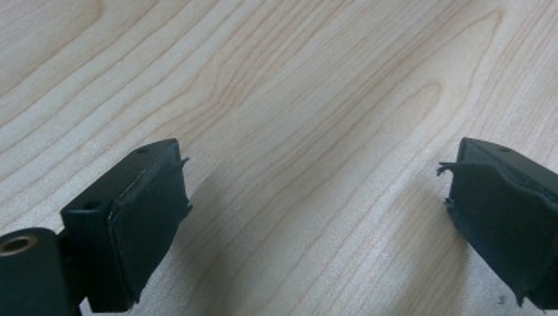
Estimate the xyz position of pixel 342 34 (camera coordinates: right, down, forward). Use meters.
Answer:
(0.025, -0.049, 0.131)

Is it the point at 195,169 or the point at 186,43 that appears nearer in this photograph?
the point at 195,169

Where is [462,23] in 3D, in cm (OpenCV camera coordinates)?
(7.4, -5.4, 13.2)

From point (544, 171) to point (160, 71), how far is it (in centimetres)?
12.3

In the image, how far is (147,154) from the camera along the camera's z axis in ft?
0.281

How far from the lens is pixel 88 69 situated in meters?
0.128

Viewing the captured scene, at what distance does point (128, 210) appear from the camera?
6.8 cm

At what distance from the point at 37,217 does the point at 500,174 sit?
131mm

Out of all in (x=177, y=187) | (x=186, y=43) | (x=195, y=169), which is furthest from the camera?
(x=186, y=43)

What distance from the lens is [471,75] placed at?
0.396 ft

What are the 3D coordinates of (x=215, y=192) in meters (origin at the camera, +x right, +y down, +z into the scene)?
(-0.020, 0.011, 0.106)

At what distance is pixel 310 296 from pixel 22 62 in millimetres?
136

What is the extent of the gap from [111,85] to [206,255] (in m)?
0.073

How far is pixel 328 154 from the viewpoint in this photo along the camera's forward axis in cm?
11.0

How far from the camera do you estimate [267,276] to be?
0.095 metres

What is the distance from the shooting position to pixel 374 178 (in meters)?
0.106

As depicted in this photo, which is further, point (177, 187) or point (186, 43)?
point (186, 43)

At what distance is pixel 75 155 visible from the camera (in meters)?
0.114

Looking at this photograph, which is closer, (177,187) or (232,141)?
(177,187)

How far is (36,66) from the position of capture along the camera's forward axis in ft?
0.426

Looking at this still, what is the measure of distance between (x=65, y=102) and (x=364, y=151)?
0.107m

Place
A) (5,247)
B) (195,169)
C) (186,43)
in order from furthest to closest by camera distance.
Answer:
(186,43), (195,169), (5,247)

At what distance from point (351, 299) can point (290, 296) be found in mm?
17
